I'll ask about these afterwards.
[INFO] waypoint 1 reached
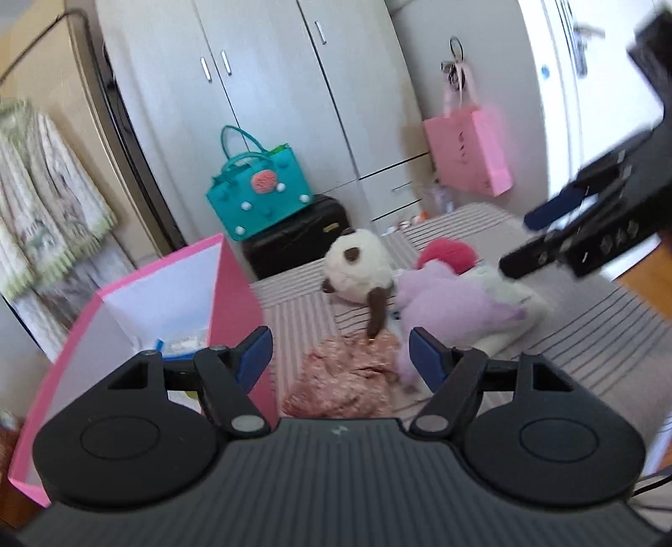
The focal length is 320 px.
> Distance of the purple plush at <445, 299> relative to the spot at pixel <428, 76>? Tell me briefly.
Best guess: 1.049 metres.
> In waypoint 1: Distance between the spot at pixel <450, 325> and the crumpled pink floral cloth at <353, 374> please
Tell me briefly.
roughly 0.074 metres
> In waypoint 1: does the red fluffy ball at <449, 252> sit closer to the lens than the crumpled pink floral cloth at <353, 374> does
no
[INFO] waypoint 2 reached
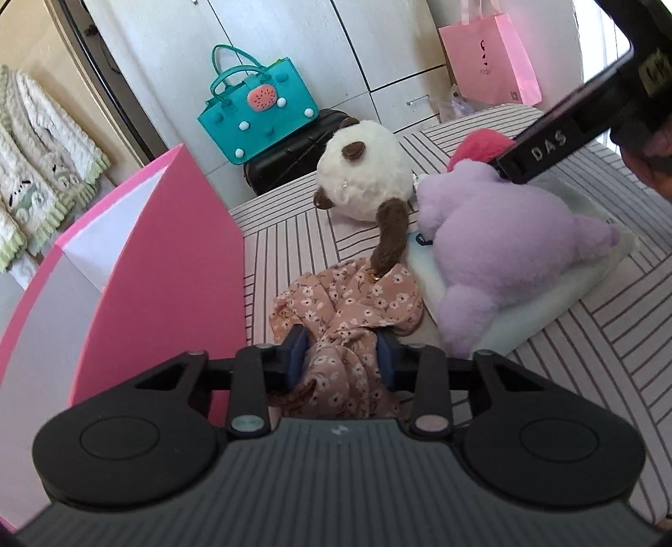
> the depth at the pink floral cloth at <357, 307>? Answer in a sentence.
It's roughly 0.144 metres from the lens.
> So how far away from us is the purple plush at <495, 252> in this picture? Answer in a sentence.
It's about 0.115 metres away.
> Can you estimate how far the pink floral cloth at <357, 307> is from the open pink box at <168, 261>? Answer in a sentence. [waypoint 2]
The distance is about 0.097 metres.
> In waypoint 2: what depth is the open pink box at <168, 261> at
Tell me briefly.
Roughly 0.142 metres from the viewpoint.
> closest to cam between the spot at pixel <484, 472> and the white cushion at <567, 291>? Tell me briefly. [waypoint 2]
Looks like the spot at pixel <484, 472>.
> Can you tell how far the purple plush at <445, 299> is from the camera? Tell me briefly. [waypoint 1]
0.218 metres from the camera.
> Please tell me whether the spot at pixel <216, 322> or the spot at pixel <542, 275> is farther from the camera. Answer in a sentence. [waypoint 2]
It's the spot at pixel <216, 322>.
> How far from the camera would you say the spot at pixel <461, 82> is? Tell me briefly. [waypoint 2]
0.810 metres from the camera.
